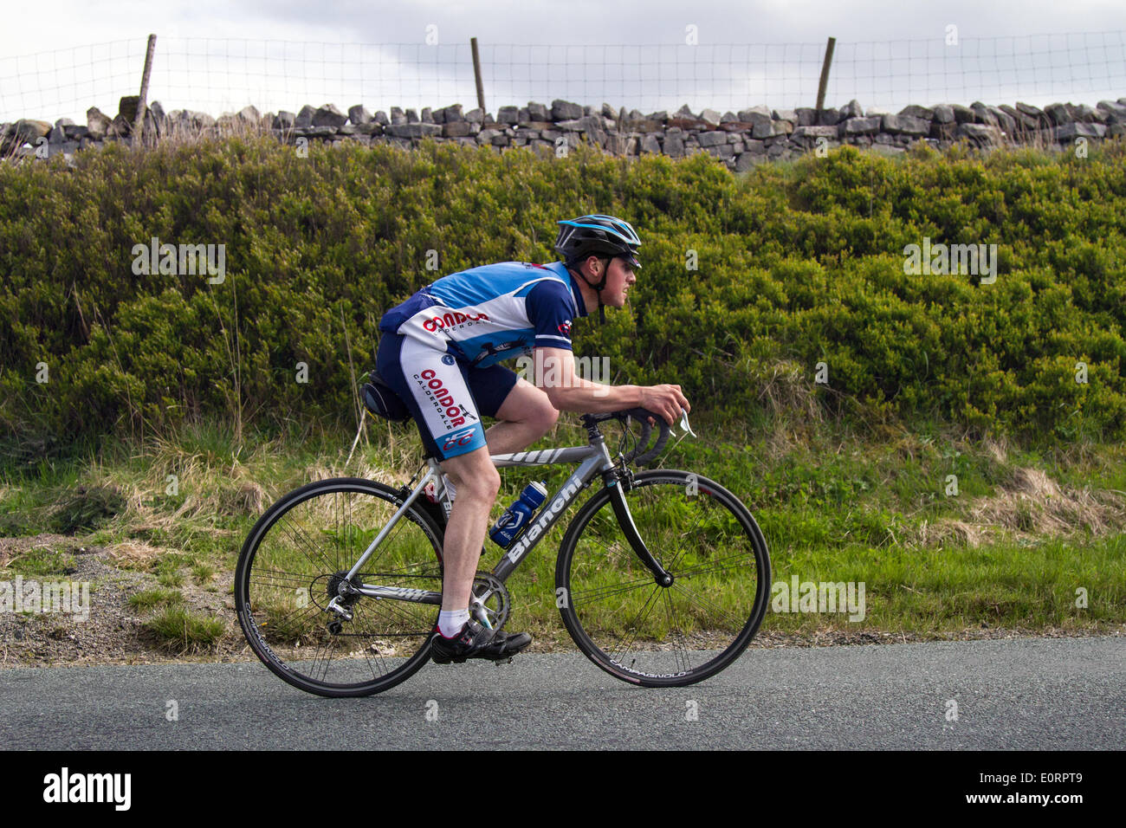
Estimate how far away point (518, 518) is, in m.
4.52
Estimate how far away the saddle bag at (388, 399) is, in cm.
434.4
